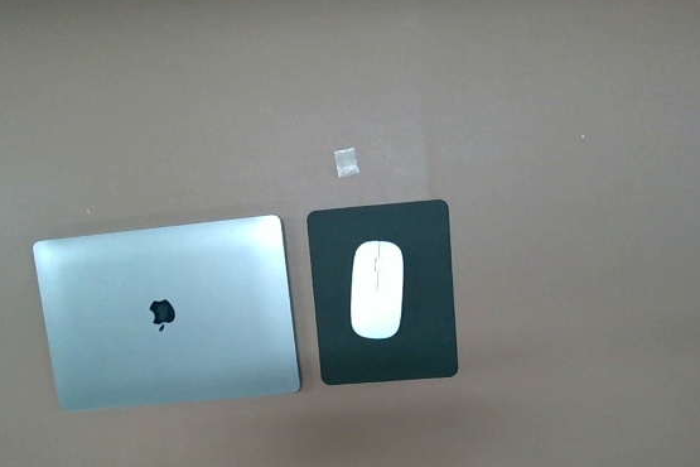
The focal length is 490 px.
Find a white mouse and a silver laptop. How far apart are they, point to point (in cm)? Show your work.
White mouse: at (379, 265), depth ≈ 55.6 cm
Silver laptop: at (165, 314), depth ≈ 57.7 cm
Difference in the image plane ≈ 25.7 cm
Depth difference = 57.7 − 55.6 = 2.1 cm
Total distance = √(difference in the image plane² + depth difference²) = √(25.7² + 2.1²) = 25.8 cm
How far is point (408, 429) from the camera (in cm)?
58.9
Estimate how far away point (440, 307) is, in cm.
56.8
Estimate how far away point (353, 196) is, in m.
0.559
